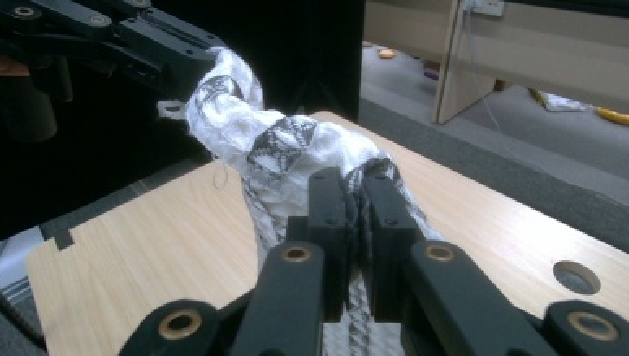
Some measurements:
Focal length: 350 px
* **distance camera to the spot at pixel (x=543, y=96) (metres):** 2.0
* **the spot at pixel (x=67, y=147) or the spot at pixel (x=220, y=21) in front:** spot at pixel (x=67, y=147)
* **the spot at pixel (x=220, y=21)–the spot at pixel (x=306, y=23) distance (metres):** 0.4
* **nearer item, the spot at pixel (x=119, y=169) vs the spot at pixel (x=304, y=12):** spot at pixel (x=119, y=169)
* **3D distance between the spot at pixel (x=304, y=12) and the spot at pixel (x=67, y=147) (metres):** 1.0
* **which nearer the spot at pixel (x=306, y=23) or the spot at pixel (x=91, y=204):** spot at pixel (x=91, y=204)
